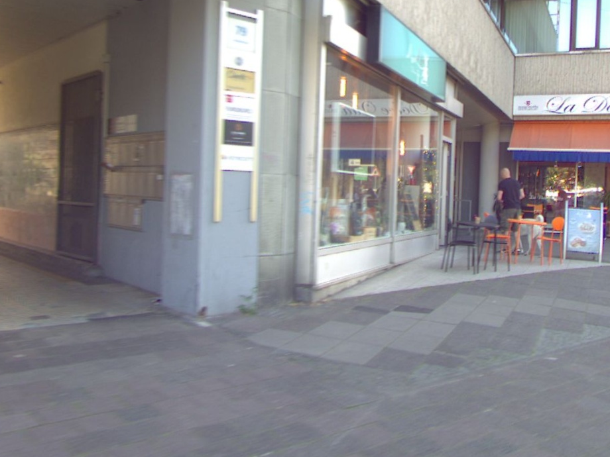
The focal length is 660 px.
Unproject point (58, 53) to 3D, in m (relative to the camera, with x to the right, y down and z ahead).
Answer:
(-4.11, -2.82, 10.96)

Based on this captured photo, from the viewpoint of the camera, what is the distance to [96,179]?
30.5 feet

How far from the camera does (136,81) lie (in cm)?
851

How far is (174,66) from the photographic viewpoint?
701 cm

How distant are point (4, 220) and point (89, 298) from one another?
6.87m

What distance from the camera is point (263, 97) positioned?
23.0ft

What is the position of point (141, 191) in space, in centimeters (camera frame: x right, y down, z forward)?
(-204, -44, 829)

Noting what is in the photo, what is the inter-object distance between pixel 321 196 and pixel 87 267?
339 centimetres

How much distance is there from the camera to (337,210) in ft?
28.6

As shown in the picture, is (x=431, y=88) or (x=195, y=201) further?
(x=431, y=88)

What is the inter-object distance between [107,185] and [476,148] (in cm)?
1565

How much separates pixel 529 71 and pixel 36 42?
14.6 m

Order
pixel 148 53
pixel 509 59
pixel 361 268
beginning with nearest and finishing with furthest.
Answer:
pixel 148 53 → pixel 361 268 → pixel 509 59

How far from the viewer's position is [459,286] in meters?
8.94

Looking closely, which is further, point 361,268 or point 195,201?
point 361,268

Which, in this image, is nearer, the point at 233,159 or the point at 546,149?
the point at 233,159

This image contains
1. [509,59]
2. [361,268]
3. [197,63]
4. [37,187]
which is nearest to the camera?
[197,63]

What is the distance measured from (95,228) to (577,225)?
30.2ft

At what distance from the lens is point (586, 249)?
1294 centimetres

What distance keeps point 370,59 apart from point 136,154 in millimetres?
3242

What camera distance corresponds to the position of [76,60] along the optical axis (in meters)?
10.3

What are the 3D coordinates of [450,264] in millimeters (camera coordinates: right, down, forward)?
(2378, 563, 10696)

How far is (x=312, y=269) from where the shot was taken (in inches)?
298
